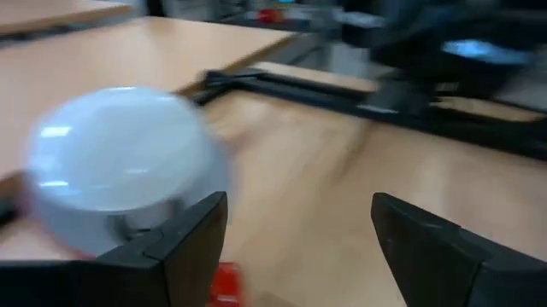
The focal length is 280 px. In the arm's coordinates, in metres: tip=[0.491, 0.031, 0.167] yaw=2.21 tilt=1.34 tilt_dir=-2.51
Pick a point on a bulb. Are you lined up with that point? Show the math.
Bulb: pixel (120, 174)
Going straight down, the gripper lands: below the image
Gap right in the image ≈ -0.097 m
Gap up in the image ≈ 0.044 m
Image right, in the arm's axes = (cos(yaw), sin(yaw)) = (cos(2.21), sin(2.21)) = (-0.597, 0.803)
Image up, in the arm's axes = (-sin(yaw), cos(yaw)) = (-0.803, -0.597)
Move = gap right × image right + gap up × image up = -0.097 × (-0.597, 0.803) + 0.044 × (-0.803, -0.597) = (0.023, -0.104) m
Goal = tip + move = (0.491, 0.031) + (0.023, -0.104) = (0.514, -0.073) m
Length of the move = √(0.023² + (-0.104)²) = 0.107 m
Lined up (within 0.02 m)? 0.107 ≥ 0.02, so no
